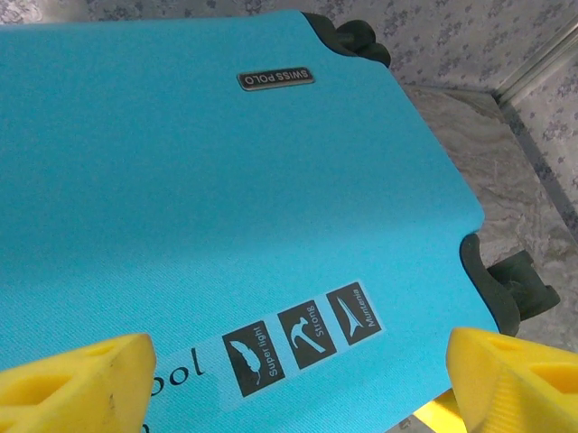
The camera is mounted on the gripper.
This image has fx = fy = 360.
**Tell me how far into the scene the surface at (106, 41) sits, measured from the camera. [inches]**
approximately 8.5 in

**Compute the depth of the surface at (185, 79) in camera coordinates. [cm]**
approximately 21.9 cm

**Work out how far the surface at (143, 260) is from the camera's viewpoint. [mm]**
approximately 161 mm

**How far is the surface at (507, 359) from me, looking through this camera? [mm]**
approximately 70 mm

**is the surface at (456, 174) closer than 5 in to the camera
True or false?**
false

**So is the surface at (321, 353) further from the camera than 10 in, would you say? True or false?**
false

